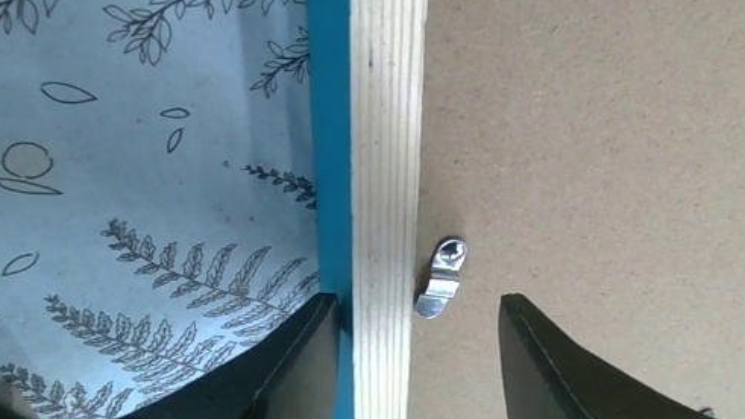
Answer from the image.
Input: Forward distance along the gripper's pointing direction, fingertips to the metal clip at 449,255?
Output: 21 millimetres
